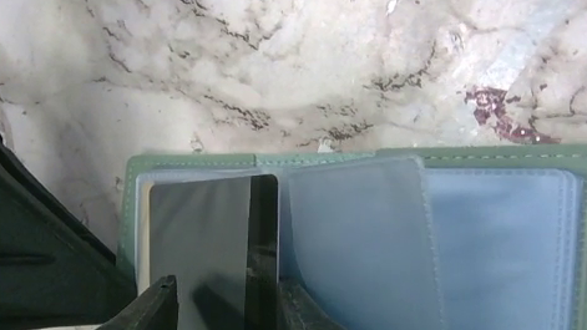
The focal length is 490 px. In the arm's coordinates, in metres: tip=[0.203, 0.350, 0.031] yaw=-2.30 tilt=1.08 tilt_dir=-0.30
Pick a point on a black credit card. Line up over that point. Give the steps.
Black credit card: pixel (197, 223)
Where the gripper would land: (228, 290)
Gap right in the picture ≈ -0.012 m
Gap up in the picture ≈ 0.020 m
Picture right, in the arm's axes = (cos(yaw), sin(yaw)) = (cos(-2.30), sin(-2.30)) = (-0.666, -0.746)
Picture up, in the arm's axes = (-sin(yaw), cos(yaw)) = (0.746, -0.666)
Move = gap right × picture right + gap up × picture up = -0.012 × (-0.666, -0.746) + 0.020 × (0.746, -0.666) = (0.023, -0.004) m
Goal = tip + move = (0.203, 0.350) + (0.023, -0.004) = (0.226, 0.346) m
Distance to move = √(0.023² + (-0.004)²) = 0.023 m
Lined up before moving (within 0.02 m)? 0.023 ≥ 0.02, so no
